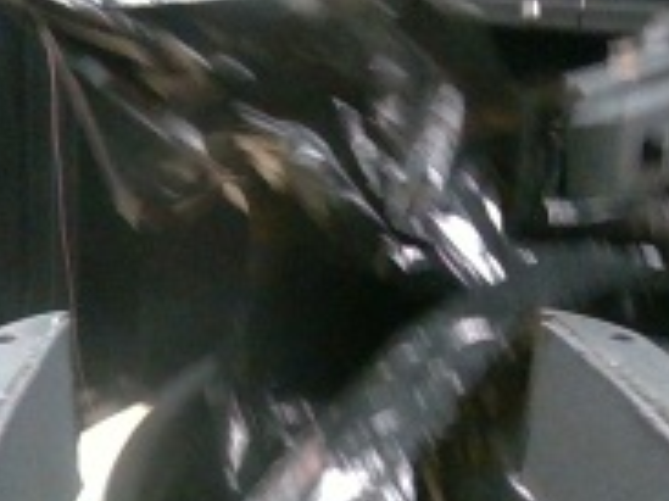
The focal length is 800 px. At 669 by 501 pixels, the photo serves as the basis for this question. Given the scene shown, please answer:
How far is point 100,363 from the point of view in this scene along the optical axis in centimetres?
168.6

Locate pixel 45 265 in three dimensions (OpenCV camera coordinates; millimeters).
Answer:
(-596, 29, 1575)

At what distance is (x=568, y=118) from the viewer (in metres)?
0.213

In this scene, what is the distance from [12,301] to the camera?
1553 millimetres

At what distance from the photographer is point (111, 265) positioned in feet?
5.379

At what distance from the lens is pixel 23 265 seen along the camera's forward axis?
155.3cm

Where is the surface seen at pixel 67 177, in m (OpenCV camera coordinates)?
(-0.531, -0.146, 1.535)

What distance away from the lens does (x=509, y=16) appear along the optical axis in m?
1.196

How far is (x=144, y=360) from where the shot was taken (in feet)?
5.599

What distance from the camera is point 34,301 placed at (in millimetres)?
1592

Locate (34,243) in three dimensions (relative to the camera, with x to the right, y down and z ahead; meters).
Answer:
(-0.609, -0.016, 1.552)

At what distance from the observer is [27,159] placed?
4.894 feet
